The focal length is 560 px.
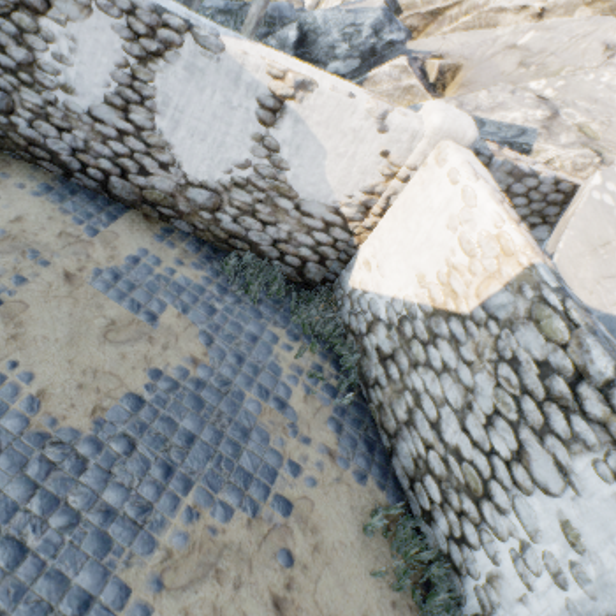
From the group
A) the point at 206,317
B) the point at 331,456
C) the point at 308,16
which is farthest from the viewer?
the point at 308,16

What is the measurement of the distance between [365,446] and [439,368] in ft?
4.56

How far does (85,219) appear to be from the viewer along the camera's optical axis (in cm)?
773

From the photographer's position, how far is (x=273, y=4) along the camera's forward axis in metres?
16.9

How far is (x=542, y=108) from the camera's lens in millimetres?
11112

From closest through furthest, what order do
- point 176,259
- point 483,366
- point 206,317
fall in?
point 483,366, point 206,317, point 176,259

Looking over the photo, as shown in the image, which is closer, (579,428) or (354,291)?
(579,428)

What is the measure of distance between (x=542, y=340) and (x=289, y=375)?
10.1ft

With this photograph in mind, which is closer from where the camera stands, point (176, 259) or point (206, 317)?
point (206, 317)

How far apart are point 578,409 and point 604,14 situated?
35.6 feet

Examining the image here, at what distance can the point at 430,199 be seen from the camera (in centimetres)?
756

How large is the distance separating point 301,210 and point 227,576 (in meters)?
4.98

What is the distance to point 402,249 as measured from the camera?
7882 mm

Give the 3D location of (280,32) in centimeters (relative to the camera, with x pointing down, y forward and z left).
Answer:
(-791, 1602, 86)

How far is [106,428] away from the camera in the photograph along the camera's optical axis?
574cm

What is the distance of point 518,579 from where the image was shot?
19.5ft

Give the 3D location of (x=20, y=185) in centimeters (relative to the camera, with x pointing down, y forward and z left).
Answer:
(-177, 752, 417)

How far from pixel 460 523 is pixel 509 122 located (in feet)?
25.0

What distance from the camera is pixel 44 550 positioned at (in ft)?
15.3

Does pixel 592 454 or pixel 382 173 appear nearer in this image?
pixel 592 454

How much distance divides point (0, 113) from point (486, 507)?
798 cm

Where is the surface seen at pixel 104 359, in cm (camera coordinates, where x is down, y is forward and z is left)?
(61, 630, 239)

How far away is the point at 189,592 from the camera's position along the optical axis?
5.12m
